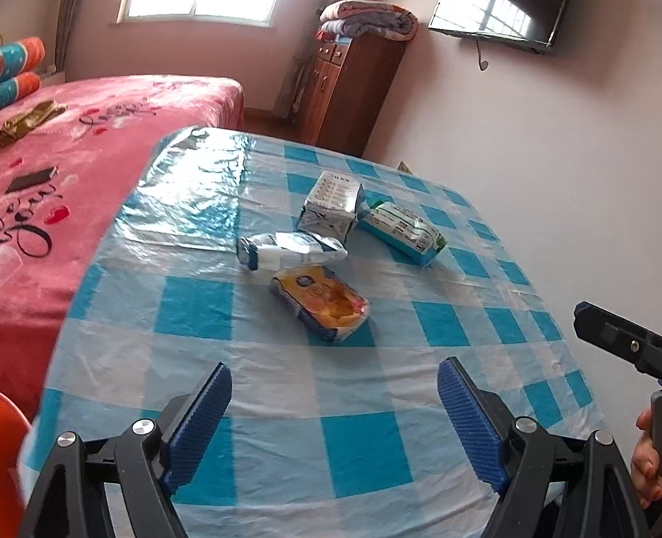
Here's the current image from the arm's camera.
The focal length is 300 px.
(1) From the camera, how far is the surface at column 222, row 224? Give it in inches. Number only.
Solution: 11.4
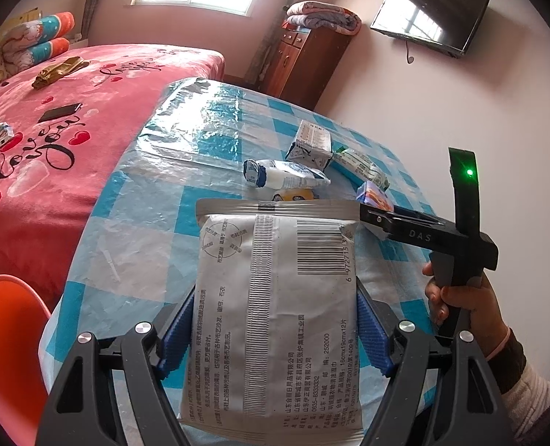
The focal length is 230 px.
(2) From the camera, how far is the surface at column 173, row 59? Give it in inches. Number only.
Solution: 32.0
